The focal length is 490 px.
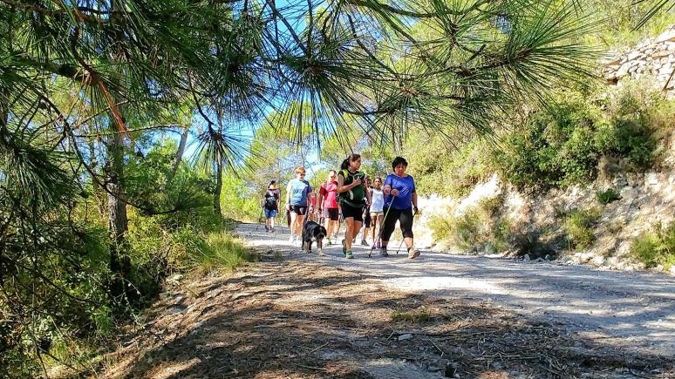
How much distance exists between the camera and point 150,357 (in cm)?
471

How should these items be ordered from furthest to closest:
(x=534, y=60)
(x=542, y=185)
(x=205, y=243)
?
(x=542, y=185)
(x=205, y=243)
(x=534, y=60)

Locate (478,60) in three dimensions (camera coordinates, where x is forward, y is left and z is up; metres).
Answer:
(2.75, -0.80, 0.73)

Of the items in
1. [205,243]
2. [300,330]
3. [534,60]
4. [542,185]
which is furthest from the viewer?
[542,185]

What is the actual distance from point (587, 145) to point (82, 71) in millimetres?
9564

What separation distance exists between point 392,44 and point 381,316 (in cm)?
215

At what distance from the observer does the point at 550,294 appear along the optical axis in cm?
456

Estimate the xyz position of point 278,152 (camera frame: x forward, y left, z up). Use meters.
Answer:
(4.11, 0.48, 0.31)

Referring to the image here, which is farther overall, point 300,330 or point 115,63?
point 300,330

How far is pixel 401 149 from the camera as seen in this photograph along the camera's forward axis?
3370 millimetres

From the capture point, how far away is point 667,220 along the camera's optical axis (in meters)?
7.94

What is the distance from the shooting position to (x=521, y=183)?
1141 cm

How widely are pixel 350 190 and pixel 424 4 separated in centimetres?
482

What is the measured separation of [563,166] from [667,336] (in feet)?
25.4

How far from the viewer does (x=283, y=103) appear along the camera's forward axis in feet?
9.76

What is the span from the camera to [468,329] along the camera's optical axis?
3.44 meters

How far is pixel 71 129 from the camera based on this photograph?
276 cm

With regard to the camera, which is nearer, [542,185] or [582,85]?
[582,85]

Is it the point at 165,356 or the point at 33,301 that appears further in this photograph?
the point at 165,356

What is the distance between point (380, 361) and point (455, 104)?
1.60 m

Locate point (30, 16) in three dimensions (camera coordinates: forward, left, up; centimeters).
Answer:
(293, 178, 101)

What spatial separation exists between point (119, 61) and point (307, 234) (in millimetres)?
5952

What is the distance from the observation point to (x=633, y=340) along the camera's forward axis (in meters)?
3.07
